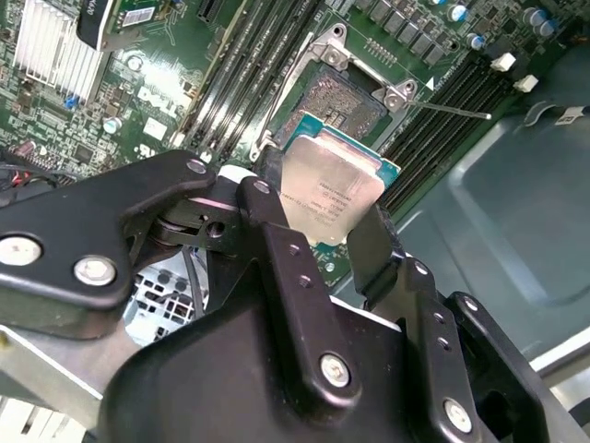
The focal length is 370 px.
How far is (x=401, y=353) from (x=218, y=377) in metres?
0.046

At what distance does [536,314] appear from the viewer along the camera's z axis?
0.156m

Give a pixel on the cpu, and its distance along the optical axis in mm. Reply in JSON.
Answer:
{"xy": [333, 190], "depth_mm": 147}

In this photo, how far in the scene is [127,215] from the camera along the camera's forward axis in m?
0.077

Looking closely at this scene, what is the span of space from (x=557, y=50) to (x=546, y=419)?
0.725 ft

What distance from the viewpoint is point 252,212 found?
0.097 metres

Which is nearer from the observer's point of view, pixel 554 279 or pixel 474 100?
pixel 554 279

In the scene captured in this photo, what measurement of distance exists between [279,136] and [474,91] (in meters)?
0.125

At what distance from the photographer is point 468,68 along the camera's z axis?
0.217m

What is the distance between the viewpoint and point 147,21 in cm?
18.3

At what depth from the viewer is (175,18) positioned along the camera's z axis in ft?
0.684

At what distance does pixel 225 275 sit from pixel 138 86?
0.588 feet

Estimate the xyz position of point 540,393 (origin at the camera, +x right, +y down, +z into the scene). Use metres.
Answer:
(0.060, 0.042, 0.087)

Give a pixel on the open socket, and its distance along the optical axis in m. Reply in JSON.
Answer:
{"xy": [342, 97], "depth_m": 0.229}

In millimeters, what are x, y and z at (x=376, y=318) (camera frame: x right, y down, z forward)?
(21, 25, 92)

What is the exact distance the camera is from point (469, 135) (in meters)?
0.240

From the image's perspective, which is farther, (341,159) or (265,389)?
(341,159)

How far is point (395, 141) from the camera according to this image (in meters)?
0.246

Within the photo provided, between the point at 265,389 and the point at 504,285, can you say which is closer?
the point at 265,389
